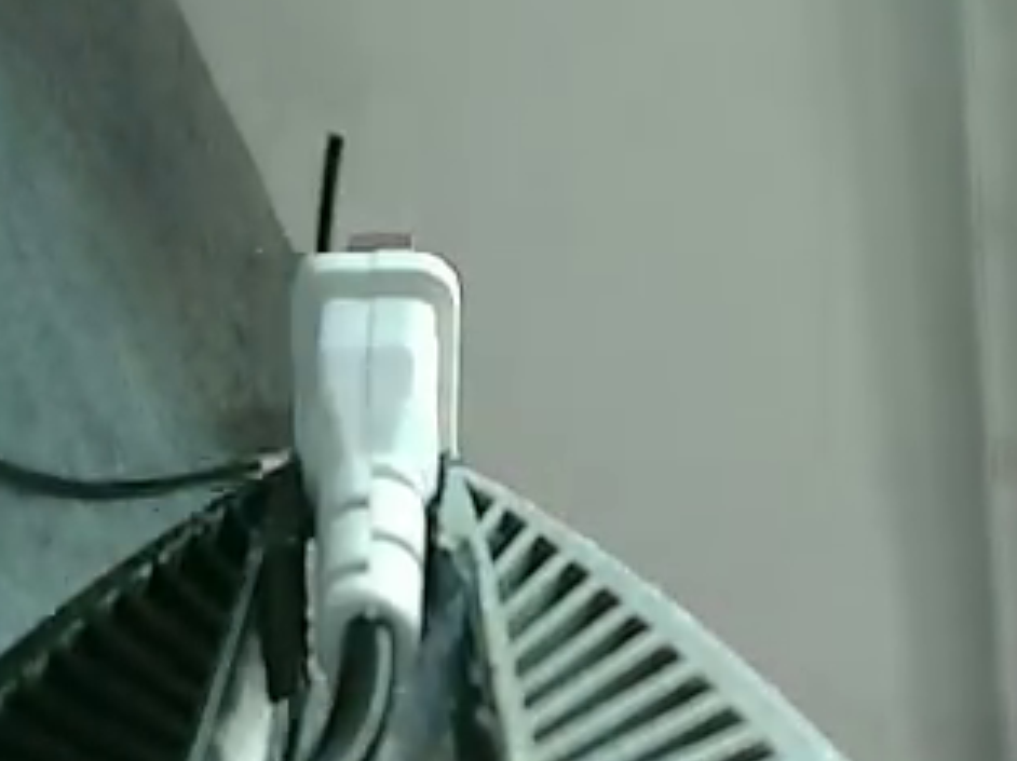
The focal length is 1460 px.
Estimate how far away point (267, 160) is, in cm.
51.9
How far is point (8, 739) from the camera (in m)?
0.096
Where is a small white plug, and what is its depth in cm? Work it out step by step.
Location: (377, 318)
Edges: (299, 456), (448, 456)
Apparent span = 448 − 299 = 149 px
Real span ≈ 1.3 cm
Depth = focal length × real span / apparent span = 1460 × 1.3 / 149 = 12.7 cm
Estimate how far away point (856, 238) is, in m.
0.498
